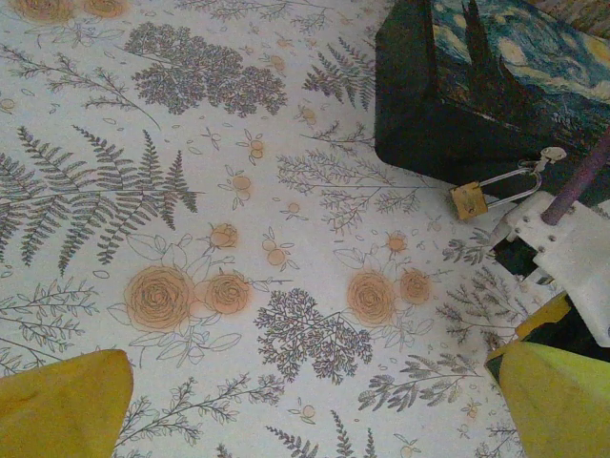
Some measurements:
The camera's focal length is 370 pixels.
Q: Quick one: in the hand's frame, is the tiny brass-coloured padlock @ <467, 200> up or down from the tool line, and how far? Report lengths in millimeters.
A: down: 48
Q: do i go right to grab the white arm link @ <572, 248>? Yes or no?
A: yes
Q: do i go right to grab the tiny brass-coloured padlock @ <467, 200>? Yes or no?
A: yes
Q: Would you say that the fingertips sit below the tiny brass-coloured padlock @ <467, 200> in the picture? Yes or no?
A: yes
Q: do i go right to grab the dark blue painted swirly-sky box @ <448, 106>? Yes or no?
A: yes
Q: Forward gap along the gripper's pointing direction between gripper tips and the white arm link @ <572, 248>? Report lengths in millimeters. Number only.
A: 97
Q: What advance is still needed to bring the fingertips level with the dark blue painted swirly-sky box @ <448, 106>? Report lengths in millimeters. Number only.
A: 207
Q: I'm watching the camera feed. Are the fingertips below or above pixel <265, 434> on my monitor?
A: above
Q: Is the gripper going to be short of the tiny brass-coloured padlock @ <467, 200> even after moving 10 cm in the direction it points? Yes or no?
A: yes
